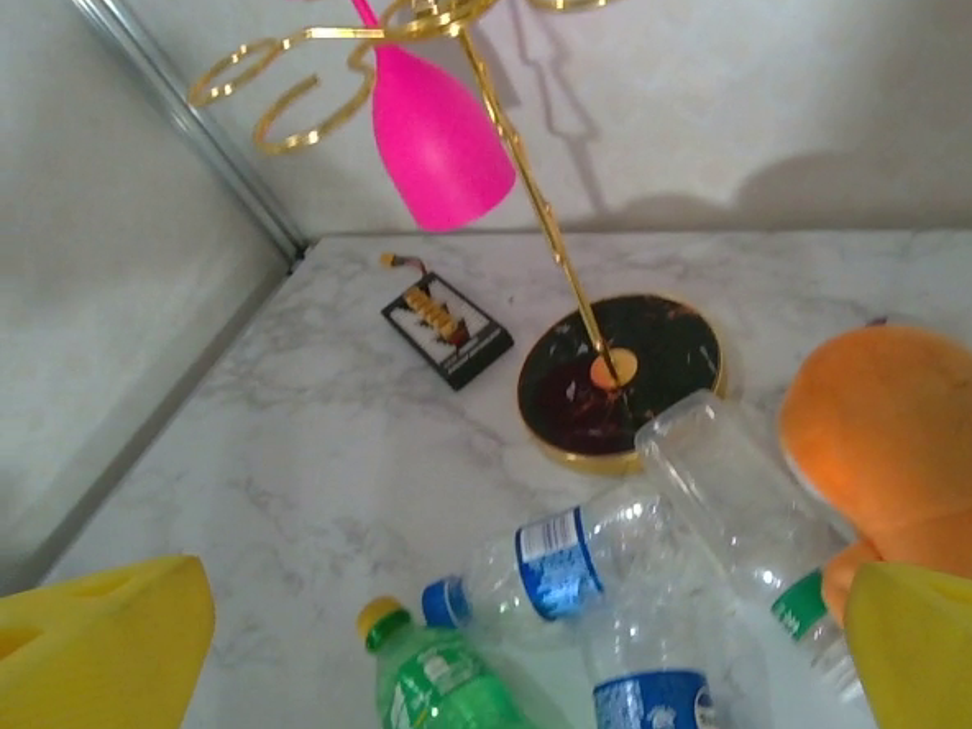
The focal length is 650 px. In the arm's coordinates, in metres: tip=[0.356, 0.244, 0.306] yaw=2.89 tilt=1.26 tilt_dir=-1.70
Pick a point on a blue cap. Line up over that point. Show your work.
Blue cap: at (447, 609)
Going straight down, the gripper lands: below the image
Offset right in the image: about -0.145 m
Offset up in the image: about 0.124 m
Image right, in the arm's axes = (cos(yaw), sin(yaw)) = (cos(2.89), sin(2.89)) = (-0.969, 0.249)
Image up, in the arm's axes = (-sin(yaw), cos(yaw)) = (-0.249, -0.969)
Move = offset right * image right + offset up * image up = -0.145 * (-0.969, 0.249) + 0.124 * (-0.249, -0.969) = (0.110, -0.156) m
New position = tip + move = (0.356, 0.244) + (0.110, -0.156) = (0.466, 0.088) m
Length of the move = sqrt(0.110^2 + (-0.156)^2) = 0.191 m
Already lined up (within 0.02 m)? 0.191 >= 0.02, so no
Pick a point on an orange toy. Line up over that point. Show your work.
Orange toy: at (903, 429)
Going straight down, the gripper lands: below the image
Offset right in the image: about 0.109 m
Offset up in the image: about 0.146 m
Image right, in the arm's axes = (cos(yaw), sin(yaw)) = (cos(2.89), sin(2.89)) = (-0.969, 0.249)
Image up, in the arm's axes = (-sin(yaw), cos(yaw)) = (-0.249, -0.969)
Move = offset right * image right + offset up * image up = 0.109 * (-0.969, 0.249) + 0.146 * (-0.249, -0.969) = (-0.142, -0.114) m
New position = tip + move = (0.356, 0.244) + (-0.142, -0.114) = (0.214, 0.130) m
Length of the move = sqrt((-0.142)^2 + (-0.114)^2) = 0.182 m
Already lined up (within 0.02 m)? 0.182 >= 0.02, so no
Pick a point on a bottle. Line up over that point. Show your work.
Bottle: at (761, 529)
Going straight down, the gripper lands: below the image
Offset right in the image: about 0.036 m
Offset up in the image: about 0.132 m
Image right, in the arm's axes = (cos(yaw), sin(yaw)) = (cos(2.89), sin(2.89)) = (-0.969, 0.249)
Image up, in the arm's axes = (-sin(yaw), cos(yaw)) = (-0.249, -0.969)
Move = offset right * image right + offset up * image up = 0.036 * (-0.969, 0.249) + 0.132 * (-0.249, -0.969) = (-0.068, -0.119) m
New position = tip + move = (0.356, 0.244) + (-0.068, -0.119) = (0.288, 0.125) m
Length of the move = sqrt((-0.068)^2 + (-0.119)^2) = 0.137 m
Already lined up (within 0.02 m)? 0.137 >= 0.02, so no
